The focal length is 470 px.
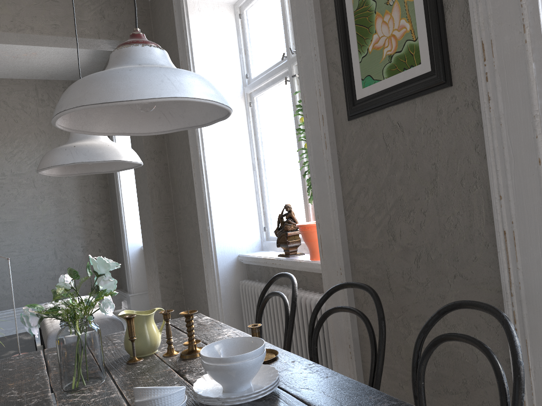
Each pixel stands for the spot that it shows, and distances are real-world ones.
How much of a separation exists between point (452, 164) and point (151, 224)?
3122mm

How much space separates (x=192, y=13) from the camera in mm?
3354

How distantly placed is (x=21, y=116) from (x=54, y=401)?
4.28 m

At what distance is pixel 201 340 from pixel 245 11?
2550mm

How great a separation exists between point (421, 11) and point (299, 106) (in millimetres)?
1194

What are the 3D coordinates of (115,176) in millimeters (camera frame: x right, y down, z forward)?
(-2288, -341, 6108)

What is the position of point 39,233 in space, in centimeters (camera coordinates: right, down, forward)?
(-337, 41, 627)

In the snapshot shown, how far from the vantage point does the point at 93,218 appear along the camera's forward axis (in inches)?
260

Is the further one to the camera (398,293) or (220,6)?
(220,6)

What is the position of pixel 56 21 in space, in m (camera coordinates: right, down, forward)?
(-1.87, -1.45, 3.74)

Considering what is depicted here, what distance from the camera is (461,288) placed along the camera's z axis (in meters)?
1.50

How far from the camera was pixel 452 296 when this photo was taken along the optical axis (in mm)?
1539

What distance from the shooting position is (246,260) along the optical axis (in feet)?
10.8

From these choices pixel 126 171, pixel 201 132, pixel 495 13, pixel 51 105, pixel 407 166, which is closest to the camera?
pixel 495 13

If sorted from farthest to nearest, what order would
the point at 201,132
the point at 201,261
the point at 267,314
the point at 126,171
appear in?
the point at 126,171, the point at 201,261, the point at 201,132, the point at 267,314

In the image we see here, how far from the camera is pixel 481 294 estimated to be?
4.72 feet

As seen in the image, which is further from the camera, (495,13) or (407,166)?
(407,166)

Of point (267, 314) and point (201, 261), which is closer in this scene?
point (267, 314)

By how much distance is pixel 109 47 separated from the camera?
13.5 feet

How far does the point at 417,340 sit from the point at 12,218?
6205mm

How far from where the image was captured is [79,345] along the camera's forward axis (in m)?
1.44

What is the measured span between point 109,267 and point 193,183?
209cm

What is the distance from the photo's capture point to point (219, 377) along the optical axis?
1222 mm
